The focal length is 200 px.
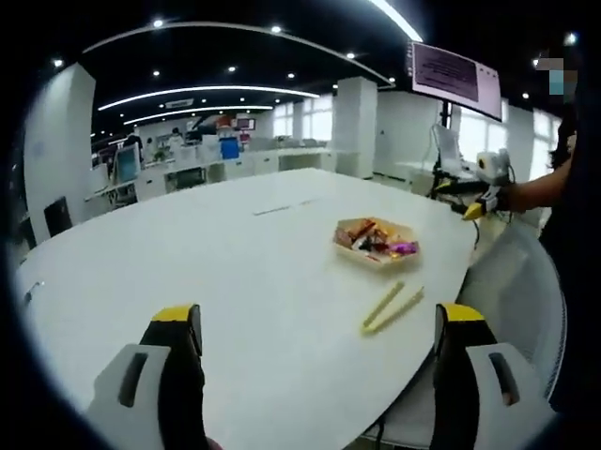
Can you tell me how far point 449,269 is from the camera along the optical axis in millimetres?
358

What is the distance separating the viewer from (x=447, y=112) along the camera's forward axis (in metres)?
0.810

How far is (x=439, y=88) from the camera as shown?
677 millimetres

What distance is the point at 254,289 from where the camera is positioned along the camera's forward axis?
0.317 m

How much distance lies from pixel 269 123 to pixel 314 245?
268.66 inches

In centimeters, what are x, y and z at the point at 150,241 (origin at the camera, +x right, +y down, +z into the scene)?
(-47.5, 5.5, 42.7)

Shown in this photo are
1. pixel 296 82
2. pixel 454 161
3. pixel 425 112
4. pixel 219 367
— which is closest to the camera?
pixel 219 367

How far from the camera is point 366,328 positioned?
0.244 meters

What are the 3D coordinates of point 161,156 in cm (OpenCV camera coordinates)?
(-380.7, -164.7, 360.8)

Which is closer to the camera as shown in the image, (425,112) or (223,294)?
(223,294)

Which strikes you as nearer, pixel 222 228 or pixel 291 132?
pixel 222 228

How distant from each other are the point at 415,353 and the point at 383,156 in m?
5.250

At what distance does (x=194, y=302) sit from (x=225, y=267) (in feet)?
0.351

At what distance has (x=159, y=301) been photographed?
0.250m

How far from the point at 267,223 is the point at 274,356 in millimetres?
403

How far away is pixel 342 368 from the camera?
188mm

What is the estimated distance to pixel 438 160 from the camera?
3.115 ft

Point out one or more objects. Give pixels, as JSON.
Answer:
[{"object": "tray", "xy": [374, 256]}, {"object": "wall screen", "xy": [454, 75]}]
